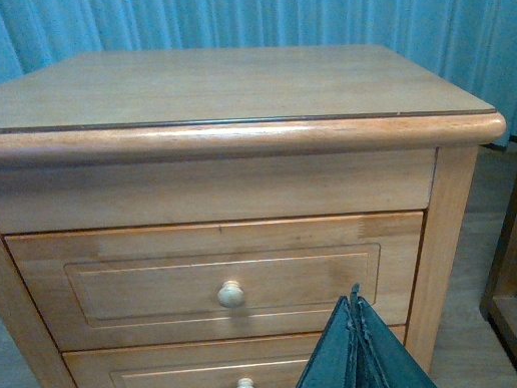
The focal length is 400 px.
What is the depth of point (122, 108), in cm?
33.3
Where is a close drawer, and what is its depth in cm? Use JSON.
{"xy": [109, 289], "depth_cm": 37.6}
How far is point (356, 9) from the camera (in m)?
1.286
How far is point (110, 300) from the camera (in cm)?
38.3
